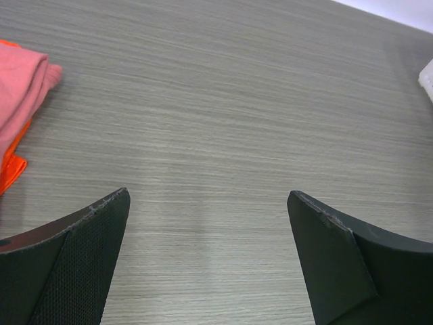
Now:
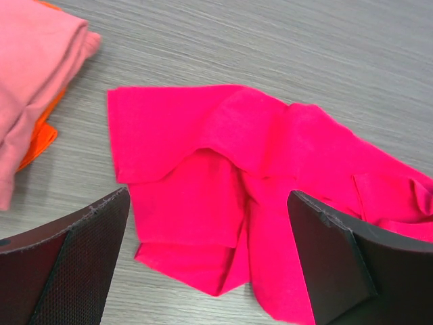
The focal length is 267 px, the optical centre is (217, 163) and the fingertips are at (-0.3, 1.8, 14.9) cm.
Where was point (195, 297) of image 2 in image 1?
[180, 301]
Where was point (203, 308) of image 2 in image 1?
[189, 310]
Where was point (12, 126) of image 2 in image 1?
out of view
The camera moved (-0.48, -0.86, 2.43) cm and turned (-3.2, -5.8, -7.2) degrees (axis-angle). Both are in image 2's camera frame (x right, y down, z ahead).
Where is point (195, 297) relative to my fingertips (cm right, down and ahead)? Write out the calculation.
In image 1: (180, 301)
Lens distortion: small
Corrected for the turn = (180, 301) rotated by (3.2, 5.8, 7.2) degrees = (192, 277)
Disparity in y = 277 - 297 = -20 px
Pixels from centre = 277 - 163 = 114 px
Depth = (focal length · move down - pixels from centre · move ahead) / disparity = (267 · (-0.86) - 114 · 2.43) / (-20) = (-229.62 - 277.02) / (-20) = -506.64 / (-20) = 25.3 cm
Right of the camera = (x - centre x) · depth / focal length = (195 - 217) · 25.3 / 267 = -2.1 cm
Down from the camera = (y - centre y) · depth / focal length = (297 - 163) · 25.3 / 267 = 12.7 cm
From the fingertips = (right, down, depth) - fingertips = (-2.1, 12.7, 25.3) - (-0.3, 1.8, 14.9) = (-1.8, 10.9, 10.4) cm
Between the fingers? no
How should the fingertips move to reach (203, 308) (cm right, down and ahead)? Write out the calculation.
In image 1: (189, 310)
Lens distortion: small
Corrected for the turn = (189, 310) rotated by (3.2, 5.8, 7.2) degrees = (200, 287)
Disparity in y = 287 - 308 = -21 px
Pixels from centre = 287 - 163 = 124 px
Depth = (focal length · move down - pixels from centre · move ahead) / disparity = (267 · (-0.86) - 124 · 2.43) / (-21) = (-229.62 - 301.32) / (-21) = -530.94 / (-21) = 25.3 cm
Right of the camera = (x - centre x) · depth / focal length = (203 - 217) · 25.3 / 267 = -1.3 cm
Down from the camera = (y - centre y) · depth / focal length = (308 - 163) · 25.3 / 267 = 13.7 cm
From the fingertips = (right, down, depth) - fingertips = (-1.3, 13.7, 25.3) - (-0.3, 1.8, 14.9) = (-1.0, 11.9, 10.4) cm
Between the fingers? no
